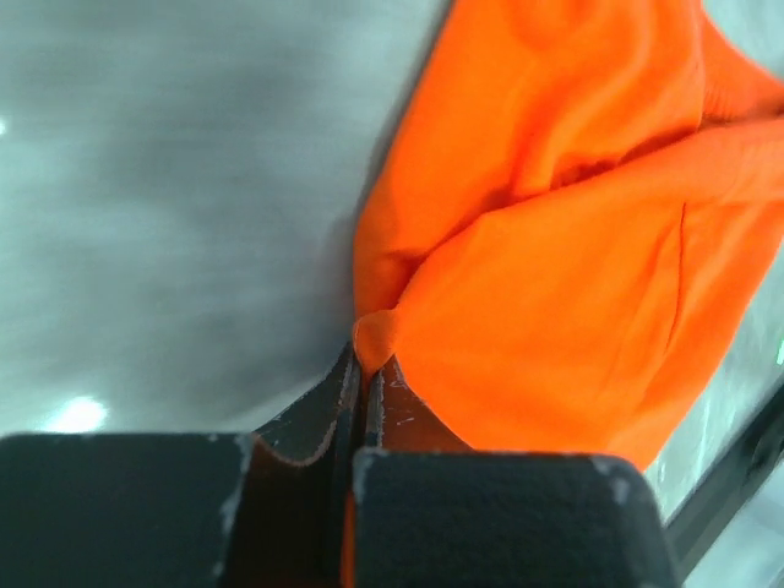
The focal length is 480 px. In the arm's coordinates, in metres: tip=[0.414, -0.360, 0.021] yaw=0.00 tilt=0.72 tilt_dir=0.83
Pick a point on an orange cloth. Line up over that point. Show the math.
Orange cloth: at (572, 221)
Where the gripper would land: (370, 353)
Gap right in the picture ≈ 0.075 m
Gap up in the picture ≈ 0.035 m
Picture right, in the arm's axes = (cos(yaw), sin(yaw)) = (cos(0.00), sin(0.00)) = (1.000, 0.000)
Picture up, in the arm's axes = (-sin(yaw), cos(yaw)) = (0.000, 1.000)
Move = gap right · picture right + gap up · picture up = 0.075 · (1.000, 0.000) + 0.035 · (0.000, 1.000) = (0.075, 0.035) m
Target = tip + move = (0.414, -0.360) + (0.075, 0.035) = (0.489, -0.325) m
Distance to move = √(0.075² + 0.035²) = 0.083 m
Lined up to begin with (within 0.02 m)? 0.083 ≥ 0.02, so no
